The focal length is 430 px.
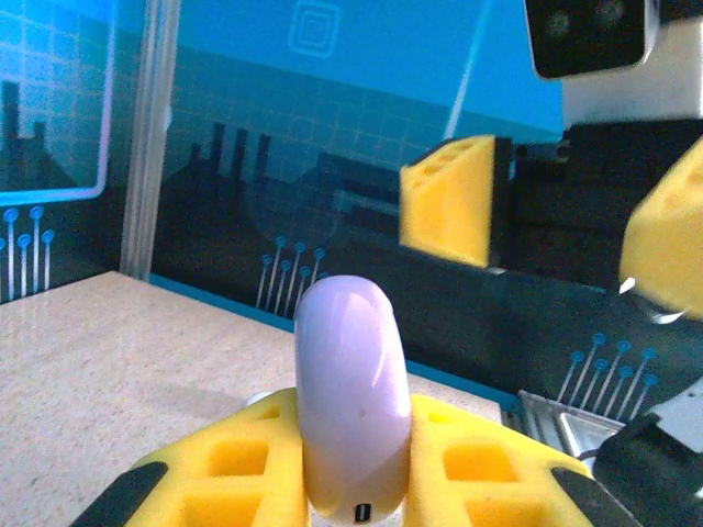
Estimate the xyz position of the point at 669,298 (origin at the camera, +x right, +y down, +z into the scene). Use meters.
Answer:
(0.074, 0.008, 0.098)

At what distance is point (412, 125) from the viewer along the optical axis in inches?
25.94

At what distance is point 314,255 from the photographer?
741 millimetres

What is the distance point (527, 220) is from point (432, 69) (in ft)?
1.687

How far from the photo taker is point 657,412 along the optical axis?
0.367m

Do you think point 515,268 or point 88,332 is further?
point 88,332

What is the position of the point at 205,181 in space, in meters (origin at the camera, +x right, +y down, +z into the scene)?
(-0.259, -0.145, 0.761)

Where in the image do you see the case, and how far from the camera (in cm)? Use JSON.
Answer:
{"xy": [352, 384], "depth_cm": 7.0}

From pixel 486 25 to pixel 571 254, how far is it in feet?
1.789

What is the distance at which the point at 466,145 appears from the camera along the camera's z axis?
0.596ft

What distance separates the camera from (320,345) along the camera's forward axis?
0.241 feet

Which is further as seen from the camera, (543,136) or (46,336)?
(543,136)

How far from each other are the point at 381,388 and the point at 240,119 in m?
0.730

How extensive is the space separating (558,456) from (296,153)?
693 millimetres

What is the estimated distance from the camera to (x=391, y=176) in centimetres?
68.3

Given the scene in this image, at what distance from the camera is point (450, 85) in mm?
634

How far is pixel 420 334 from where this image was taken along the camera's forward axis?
723mm

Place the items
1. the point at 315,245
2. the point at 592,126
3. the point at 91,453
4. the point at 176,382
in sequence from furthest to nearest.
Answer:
the point at 315,245
the point at 176,382
the point at 91,453
the point at 592,126
